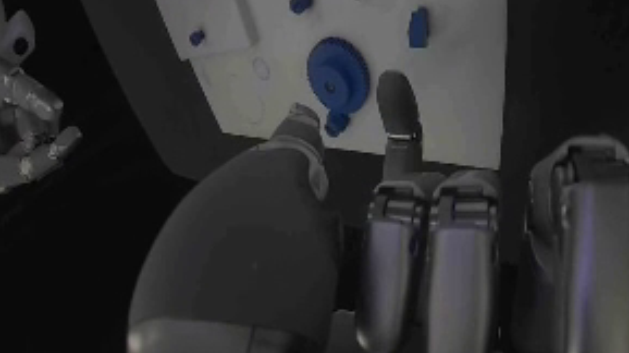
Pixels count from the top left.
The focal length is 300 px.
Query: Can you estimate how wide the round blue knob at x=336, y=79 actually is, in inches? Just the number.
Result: 2.1
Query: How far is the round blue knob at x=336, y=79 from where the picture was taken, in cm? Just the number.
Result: 24.9
